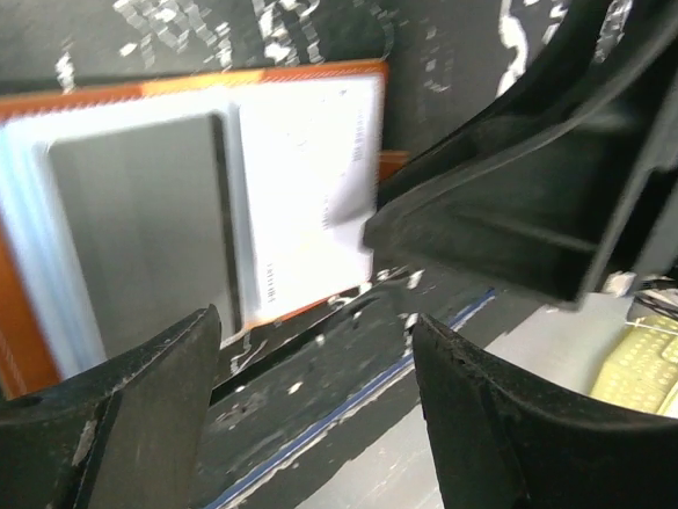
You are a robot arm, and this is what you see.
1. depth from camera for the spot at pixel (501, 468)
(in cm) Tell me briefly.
The range from the camera to the spot at pixel (501, 468) is 7.7 cm.
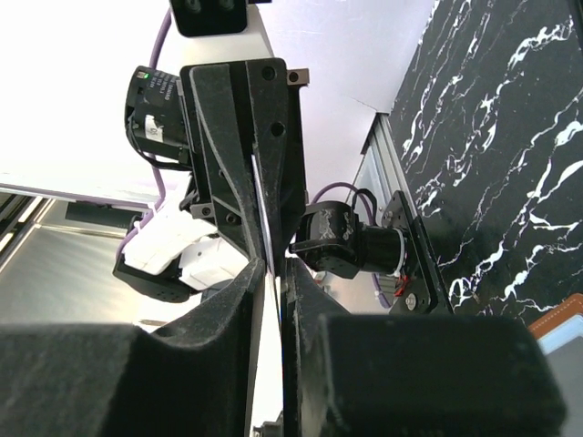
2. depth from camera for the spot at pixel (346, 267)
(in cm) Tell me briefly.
The range from the camera to the spot at pixel (346, 267) is 43.5 cm.
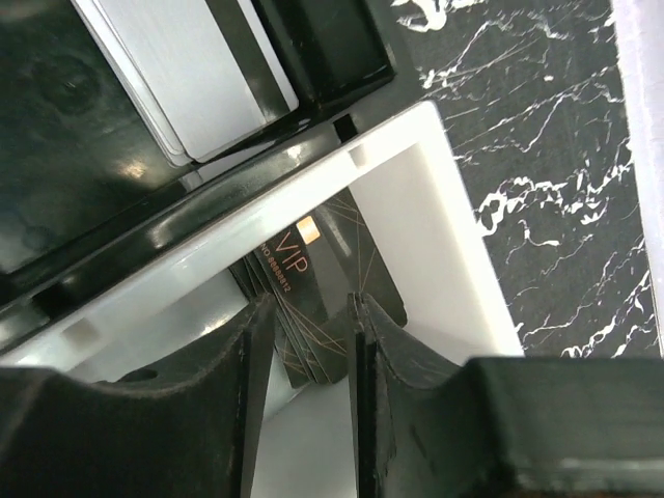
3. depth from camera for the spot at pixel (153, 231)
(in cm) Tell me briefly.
The range from the camera to the spot at pixel (153, 231) is 10.1 cm.
